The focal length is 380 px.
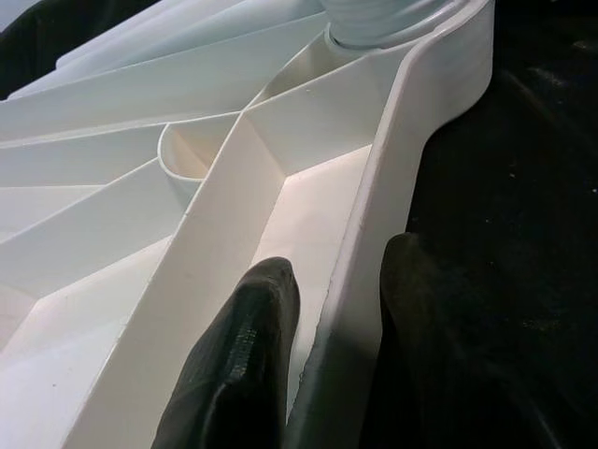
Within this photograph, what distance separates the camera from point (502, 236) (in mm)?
115

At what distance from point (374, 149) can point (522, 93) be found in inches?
3.06

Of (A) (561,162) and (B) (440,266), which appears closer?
(B) (440,266)

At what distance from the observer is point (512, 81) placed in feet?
0.489

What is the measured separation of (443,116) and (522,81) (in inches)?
1.27

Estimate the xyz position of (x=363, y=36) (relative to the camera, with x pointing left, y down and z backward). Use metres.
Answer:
(-0.022, -0.068, -0.138)

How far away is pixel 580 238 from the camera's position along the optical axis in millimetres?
103

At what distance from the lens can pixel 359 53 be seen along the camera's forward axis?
0.493 feet

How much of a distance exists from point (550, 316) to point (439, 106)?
85mm

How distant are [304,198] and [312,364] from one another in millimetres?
95

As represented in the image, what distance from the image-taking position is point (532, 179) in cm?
12.2

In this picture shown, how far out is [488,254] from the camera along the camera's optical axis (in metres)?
0.113

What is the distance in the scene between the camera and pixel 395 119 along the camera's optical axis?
117 millimetres

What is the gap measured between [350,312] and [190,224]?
71 millimetres

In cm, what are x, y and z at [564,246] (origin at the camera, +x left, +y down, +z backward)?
(-7.2, 0.6, -10.4)

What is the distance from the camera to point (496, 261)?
110mm

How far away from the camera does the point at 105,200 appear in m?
0.186

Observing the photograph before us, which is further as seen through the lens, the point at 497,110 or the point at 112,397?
the point at 497,110

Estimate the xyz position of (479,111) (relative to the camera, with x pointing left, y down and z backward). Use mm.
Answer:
(-69, -43, -148)

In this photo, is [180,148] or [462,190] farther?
[180,148]

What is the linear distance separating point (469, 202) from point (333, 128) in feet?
0.227

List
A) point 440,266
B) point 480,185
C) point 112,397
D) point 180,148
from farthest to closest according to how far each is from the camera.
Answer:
point 180,148, point 480,185, point 112,397, point 440,266

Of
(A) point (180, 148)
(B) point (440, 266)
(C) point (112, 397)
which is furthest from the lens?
(A) point (180, 148)
